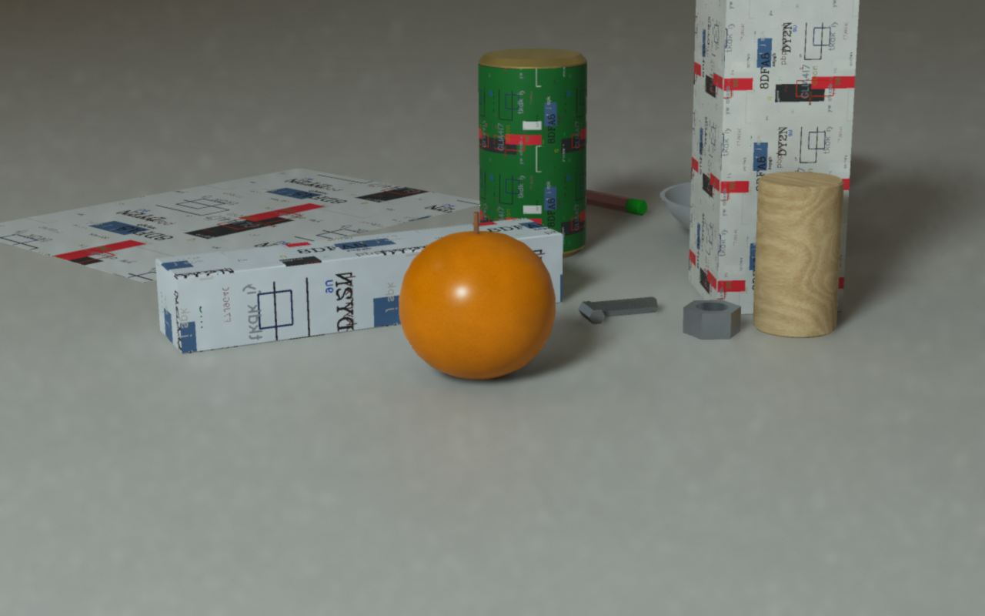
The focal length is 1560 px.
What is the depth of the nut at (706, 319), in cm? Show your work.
Real span ≈ 2.9 cm
Edges: (683, 319), (740, 319)
Span in pixels = 740 - 683 = 57 px
Depth = focal length × real span / span in pixels = 1560 × 2.9 / 57 = 79.4 cm
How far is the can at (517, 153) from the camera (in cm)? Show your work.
Real span ≈ 6.4 cm
Edges: (479, 153), (585, 153)
Span in pixels = 585 - 479 = 106 px
Depth = focal length × real span / span in pixels = 1560 × 6.4 / 106 = 94.2 cm
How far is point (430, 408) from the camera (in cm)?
69.1
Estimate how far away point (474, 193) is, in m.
1.150
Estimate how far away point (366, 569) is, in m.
0.532
